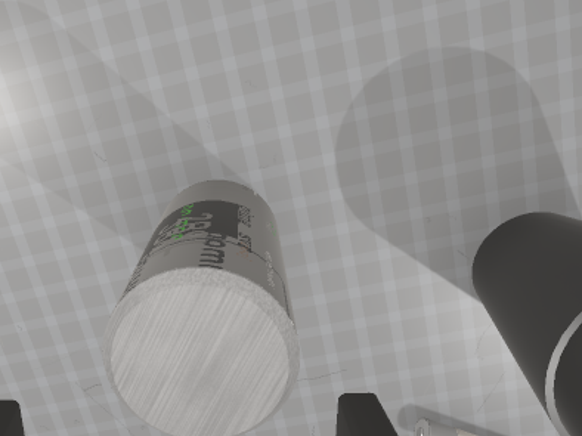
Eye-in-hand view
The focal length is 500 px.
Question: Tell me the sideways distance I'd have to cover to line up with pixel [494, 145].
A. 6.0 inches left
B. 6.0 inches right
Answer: B

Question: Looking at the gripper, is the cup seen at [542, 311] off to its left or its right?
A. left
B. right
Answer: B

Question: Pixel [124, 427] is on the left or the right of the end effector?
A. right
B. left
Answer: B

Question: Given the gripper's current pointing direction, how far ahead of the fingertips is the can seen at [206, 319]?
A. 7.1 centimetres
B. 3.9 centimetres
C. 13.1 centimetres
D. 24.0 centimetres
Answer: B

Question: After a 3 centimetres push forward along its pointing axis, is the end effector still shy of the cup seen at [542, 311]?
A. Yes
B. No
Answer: A

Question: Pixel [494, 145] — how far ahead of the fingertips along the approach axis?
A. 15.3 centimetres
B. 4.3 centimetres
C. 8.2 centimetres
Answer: A

